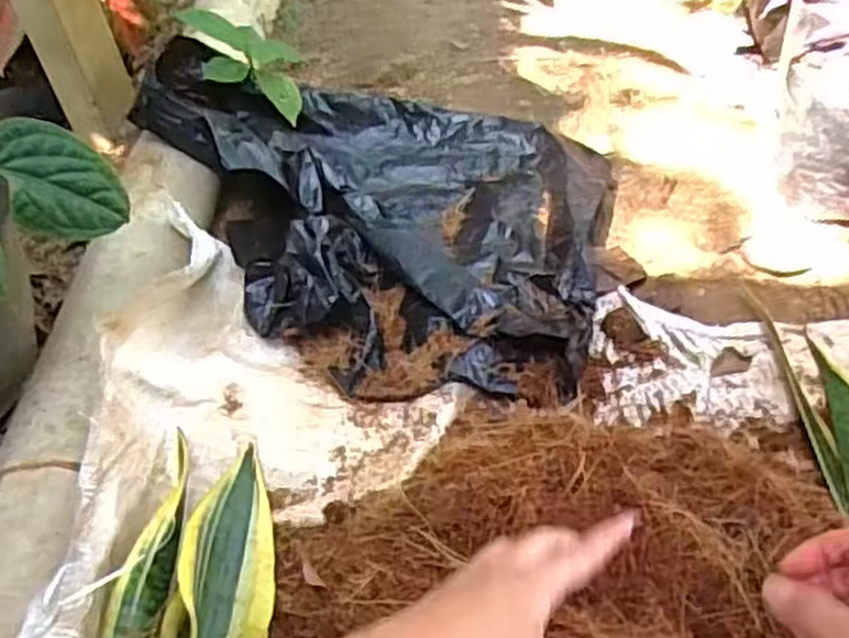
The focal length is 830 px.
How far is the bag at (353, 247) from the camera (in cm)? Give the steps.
Edge pixels: (131, 114), (609, 231)
Actual size ~ 42.3 cm
Apparent size = sqrt((609 - 131)**2 + (231 - 114)**2) = 492 px
Depth = focal length * actual size / apparent size = 830 * 42.3 / 492 = 71.4 cm
